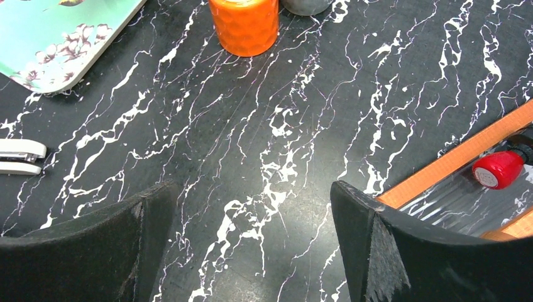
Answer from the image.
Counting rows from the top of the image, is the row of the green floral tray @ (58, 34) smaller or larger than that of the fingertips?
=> smaller
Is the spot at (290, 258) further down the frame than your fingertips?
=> yes
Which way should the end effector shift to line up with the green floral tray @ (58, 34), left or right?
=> left
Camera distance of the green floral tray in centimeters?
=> 39.5
